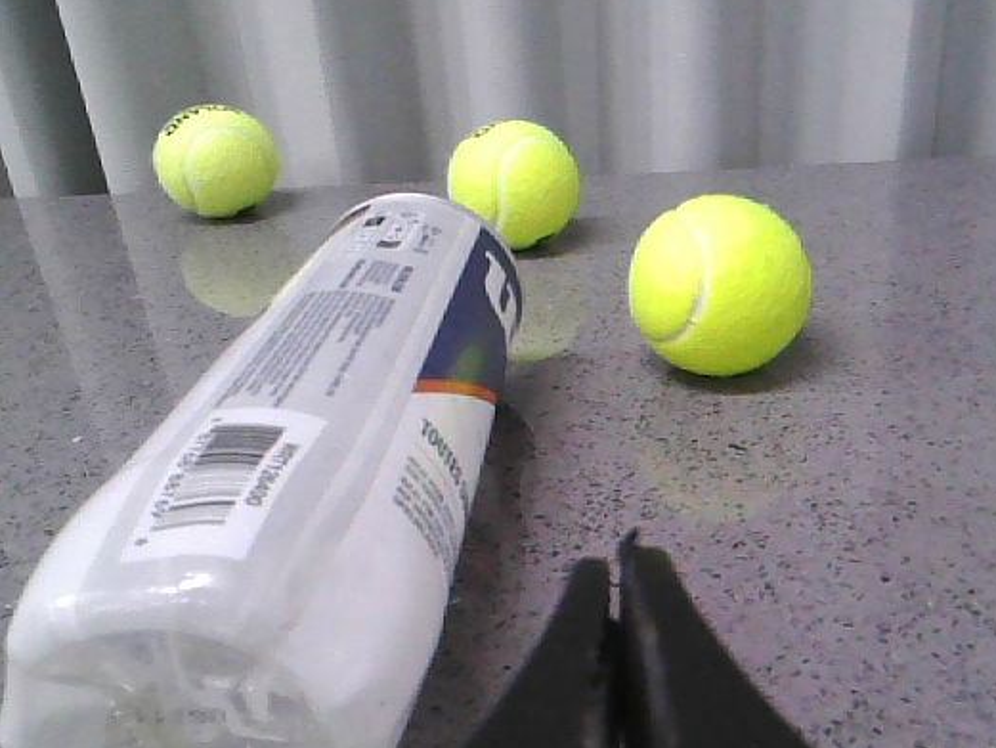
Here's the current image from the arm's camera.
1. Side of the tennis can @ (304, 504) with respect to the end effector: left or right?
left
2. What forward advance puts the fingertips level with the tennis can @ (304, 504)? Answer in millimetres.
around 52 millimetres
